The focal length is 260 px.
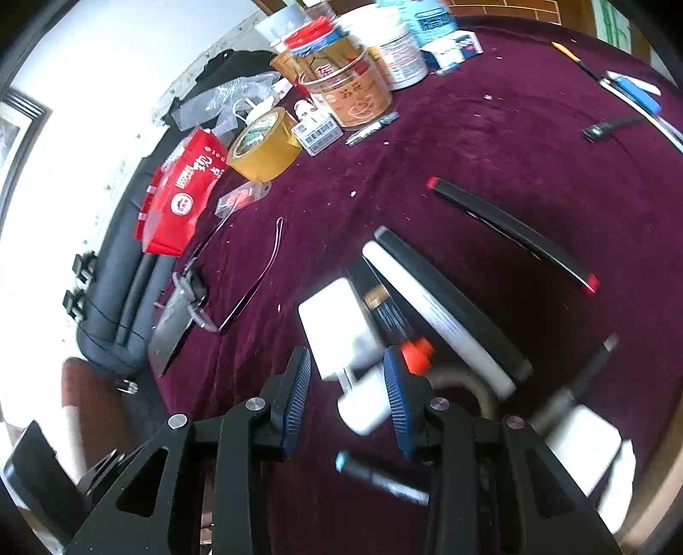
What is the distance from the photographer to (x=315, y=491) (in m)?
0.165

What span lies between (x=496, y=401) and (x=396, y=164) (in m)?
0.212

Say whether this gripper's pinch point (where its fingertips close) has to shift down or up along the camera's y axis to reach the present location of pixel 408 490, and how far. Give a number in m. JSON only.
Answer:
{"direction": "down", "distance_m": 0.096}

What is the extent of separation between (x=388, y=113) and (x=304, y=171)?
12.3 cm

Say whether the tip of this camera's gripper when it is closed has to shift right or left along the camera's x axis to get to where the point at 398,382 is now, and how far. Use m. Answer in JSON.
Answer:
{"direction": "right", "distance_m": 0.020}

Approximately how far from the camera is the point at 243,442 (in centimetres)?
5.8

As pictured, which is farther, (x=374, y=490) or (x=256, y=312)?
(x=256, y=312)

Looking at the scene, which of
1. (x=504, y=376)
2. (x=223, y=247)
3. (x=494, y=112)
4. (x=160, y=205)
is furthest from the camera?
(x=160, y=205)

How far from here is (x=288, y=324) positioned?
0.228 metres

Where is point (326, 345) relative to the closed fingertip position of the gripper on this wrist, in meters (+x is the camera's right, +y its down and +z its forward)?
(-0.013, 0.002, 0.046)

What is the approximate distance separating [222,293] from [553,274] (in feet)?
1.084

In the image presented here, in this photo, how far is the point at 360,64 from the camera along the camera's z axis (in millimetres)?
195

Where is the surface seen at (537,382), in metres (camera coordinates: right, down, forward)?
(0.120, 0.058, 0.122)

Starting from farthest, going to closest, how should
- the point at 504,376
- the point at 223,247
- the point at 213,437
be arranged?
the point at 223,247
the point at 504,376
the point at 213,437

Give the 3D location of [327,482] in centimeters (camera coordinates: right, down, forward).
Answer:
(-1.2, 15.1, 16.4)

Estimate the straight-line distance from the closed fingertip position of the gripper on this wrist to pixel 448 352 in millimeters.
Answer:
67

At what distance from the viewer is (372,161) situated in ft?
0.789

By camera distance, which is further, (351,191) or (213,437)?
(351,191)

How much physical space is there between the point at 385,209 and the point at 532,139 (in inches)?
6.25

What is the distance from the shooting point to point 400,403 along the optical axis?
0.275 ft

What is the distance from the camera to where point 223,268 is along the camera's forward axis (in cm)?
31.0

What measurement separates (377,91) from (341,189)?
5.00 inches

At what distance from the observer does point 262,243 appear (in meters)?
0.284

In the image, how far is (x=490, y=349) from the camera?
0.135 m

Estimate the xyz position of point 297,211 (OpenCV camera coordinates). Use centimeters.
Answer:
(-4.9, -8.3, 27.1)

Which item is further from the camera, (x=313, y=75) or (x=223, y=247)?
(x=223, y=247)

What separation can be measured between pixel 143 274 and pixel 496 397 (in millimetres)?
1276
